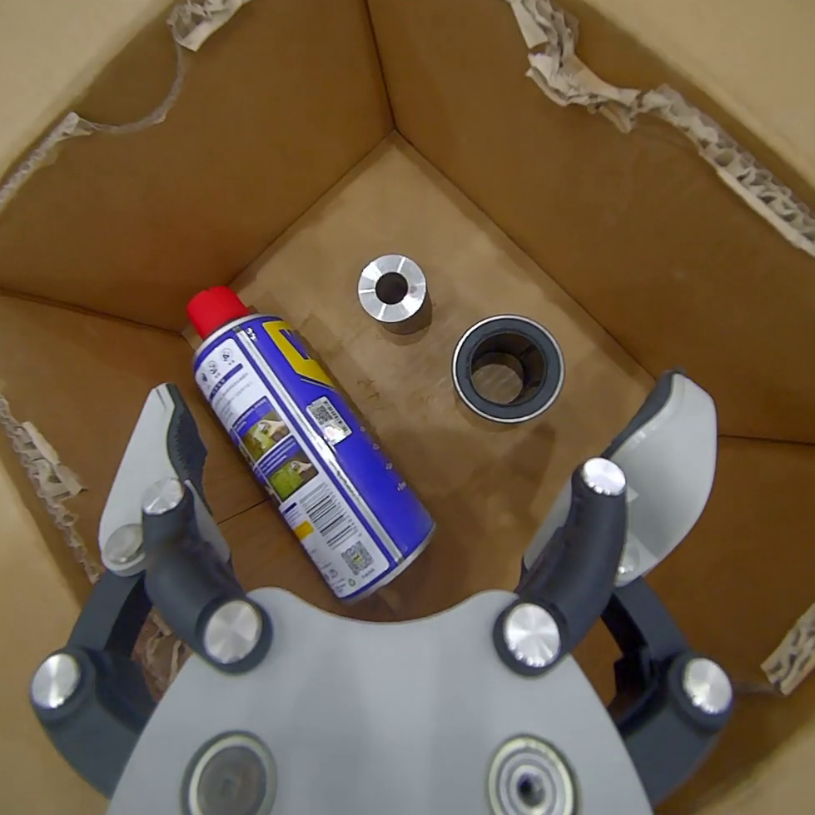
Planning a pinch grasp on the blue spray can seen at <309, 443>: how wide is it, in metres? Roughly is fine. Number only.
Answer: 0.06
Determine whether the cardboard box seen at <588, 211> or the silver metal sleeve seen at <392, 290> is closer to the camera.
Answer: cardboard box
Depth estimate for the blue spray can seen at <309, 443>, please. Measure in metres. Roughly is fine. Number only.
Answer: 0.20
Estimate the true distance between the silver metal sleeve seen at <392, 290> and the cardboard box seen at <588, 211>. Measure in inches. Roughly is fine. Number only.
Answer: 4
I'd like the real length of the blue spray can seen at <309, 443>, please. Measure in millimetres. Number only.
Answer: 195
